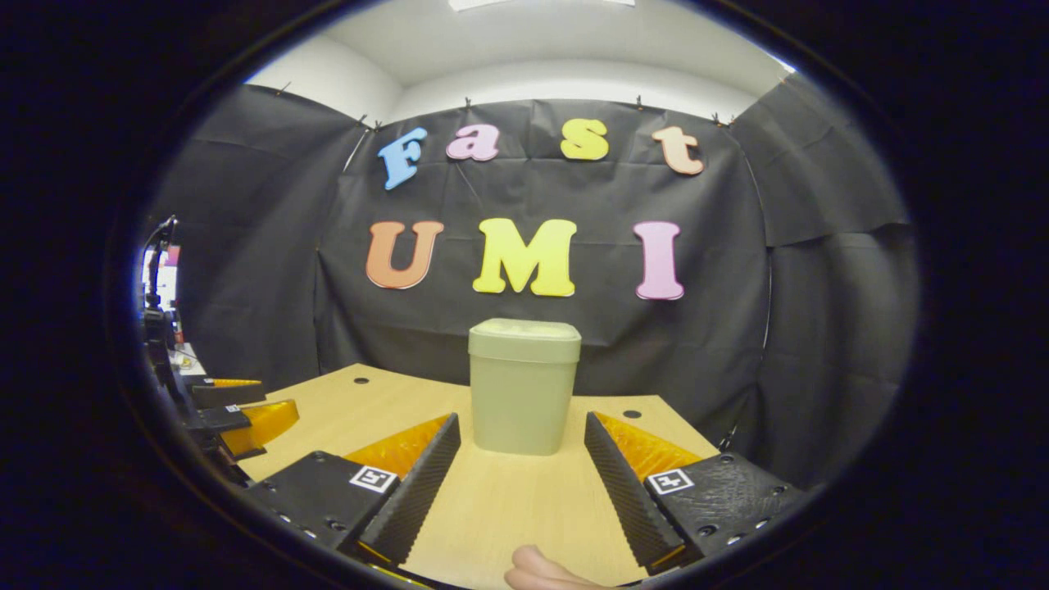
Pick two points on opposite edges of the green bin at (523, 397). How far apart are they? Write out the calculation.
Physical span ≈ 18.6 cm
Opposite edges: (470, 383), (572, 391)
Span in pixels = sqrt((572 - 470)^2 + (391 - 383)^2) = 102 px
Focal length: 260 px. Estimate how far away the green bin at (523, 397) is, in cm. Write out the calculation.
Depth = focal length * physical span / span in pixels = 260 * 18.6 / 102 = 47.4 cm
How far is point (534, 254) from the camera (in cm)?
87.4
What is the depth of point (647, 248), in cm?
78.3
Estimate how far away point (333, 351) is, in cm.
86.2
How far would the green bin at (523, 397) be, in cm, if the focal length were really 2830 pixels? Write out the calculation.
Depth = focal length * physical span / span in pixels = 2830 * 18.6 / 102 = 516.1 cm
